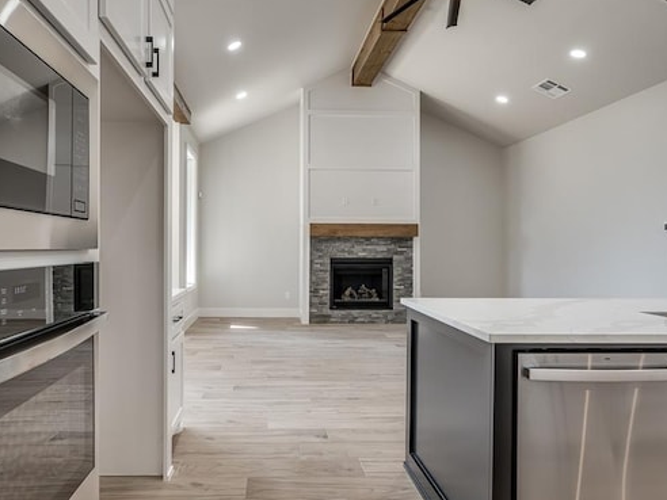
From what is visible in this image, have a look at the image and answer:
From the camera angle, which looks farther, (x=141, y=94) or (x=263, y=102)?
(x=263, y=102)

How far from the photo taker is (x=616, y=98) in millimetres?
5531

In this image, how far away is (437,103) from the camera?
7691 mm

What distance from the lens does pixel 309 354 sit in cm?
528

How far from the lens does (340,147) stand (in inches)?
287

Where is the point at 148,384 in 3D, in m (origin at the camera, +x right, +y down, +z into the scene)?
(-0.86, 0.63, 2.29)

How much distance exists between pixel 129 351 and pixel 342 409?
1706mm

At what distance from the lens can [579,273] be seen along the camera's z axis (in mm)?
6336

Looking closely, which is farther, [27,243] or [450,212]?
[450,212]

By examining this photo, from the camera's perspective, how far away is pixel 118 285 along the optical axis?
2273mm

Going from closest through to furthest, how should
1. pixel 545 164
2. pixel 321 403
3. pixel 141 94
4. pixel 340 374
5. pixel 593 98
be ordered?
pixel 141 94
pixel 321 403
pixel 340 374
pixel 593 98
pixel 545 164

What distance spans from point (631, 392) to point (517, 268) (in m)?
6.52

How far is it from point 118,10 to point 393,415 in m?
2.90

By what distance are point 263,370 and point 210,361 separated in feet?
2.08

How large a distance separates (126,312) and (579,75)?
16.8 ft

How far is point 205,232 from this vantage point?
25.6ft

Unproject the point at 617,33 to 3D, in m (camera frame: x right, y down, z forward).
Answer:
(2.45, -1.88, 4.56)

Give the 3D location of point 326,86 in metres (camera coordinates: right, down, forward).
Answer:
(-0.12, -2.38, 7.30)

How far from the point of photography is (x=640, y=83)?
5.12 meters

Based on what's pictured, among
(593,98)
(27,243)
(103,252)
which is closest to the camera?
(27,243)

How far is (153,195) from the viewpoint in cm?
228

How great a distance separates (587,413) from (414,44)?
17.7ft
